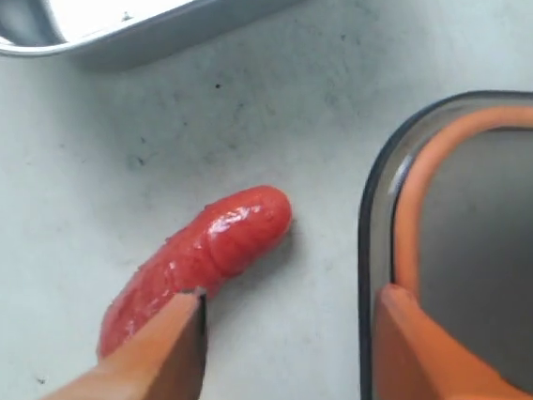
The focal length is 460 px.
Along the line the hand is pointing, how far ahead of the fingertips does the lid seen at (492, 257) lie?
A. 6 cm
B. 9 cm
A. 6 cm
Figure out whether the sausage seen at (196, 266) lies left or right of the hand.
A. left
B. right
A. left
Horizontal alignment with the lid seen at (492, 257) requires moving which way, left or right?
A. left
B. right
B. right
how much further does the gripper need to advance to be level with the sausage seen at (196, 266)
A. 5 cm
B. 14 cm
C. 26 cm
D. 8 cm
A. 5 cm
